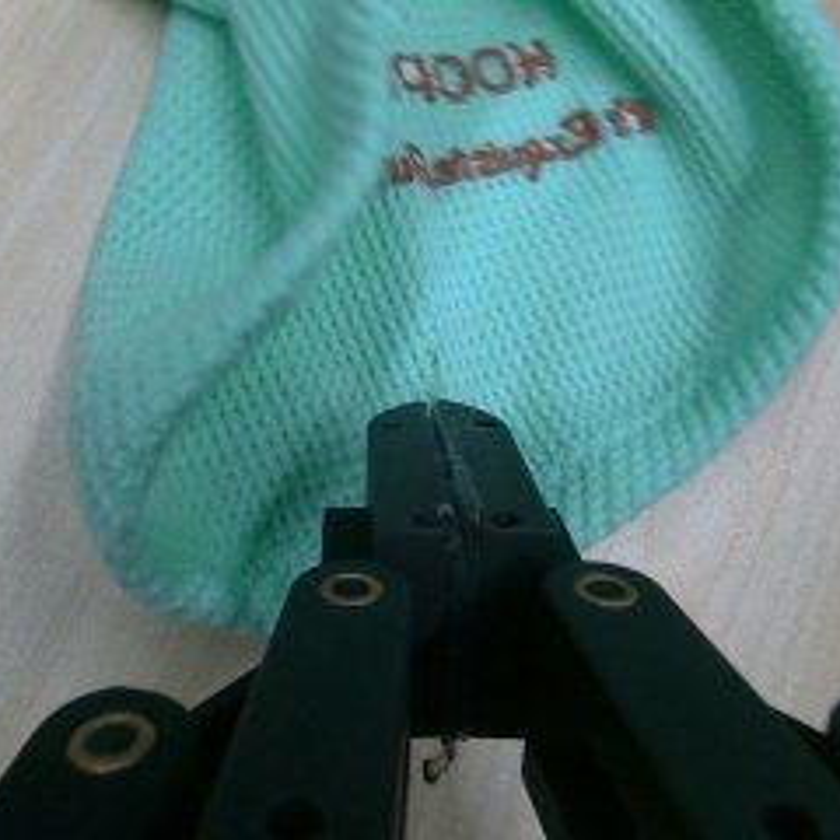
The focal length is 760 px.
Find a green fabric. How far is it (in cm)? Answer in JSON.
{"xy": [505, 204], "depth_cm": 12.8}
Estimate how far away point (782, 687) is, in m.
0.115
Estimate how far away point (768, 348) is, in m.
0.124
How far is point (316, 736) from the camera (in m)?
0.053
